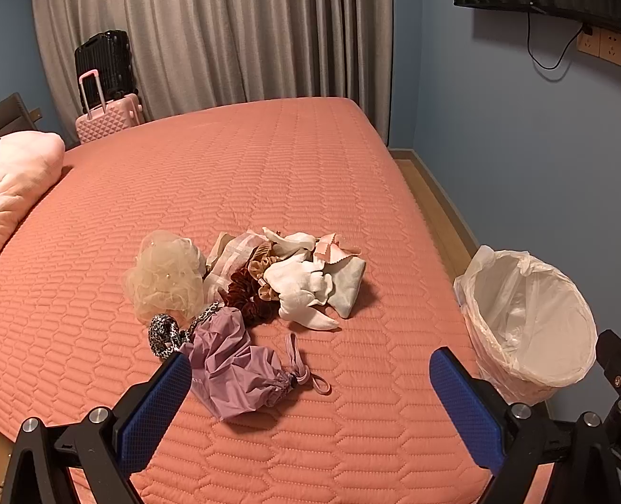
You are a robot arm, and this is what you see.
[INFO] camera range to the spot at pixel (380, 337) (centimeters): 32.1
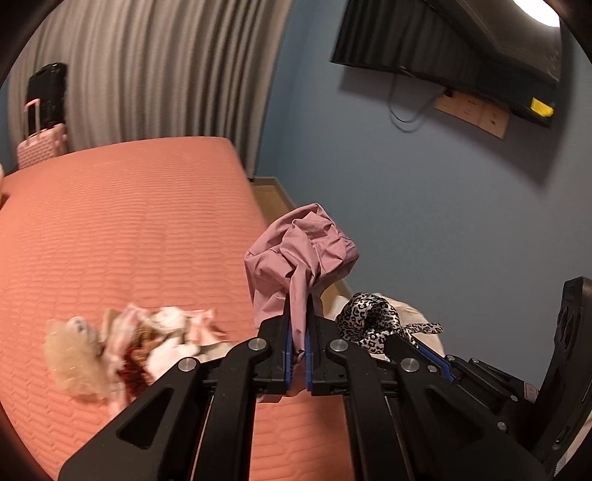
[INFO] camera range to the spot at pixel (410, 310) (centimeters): 42.3
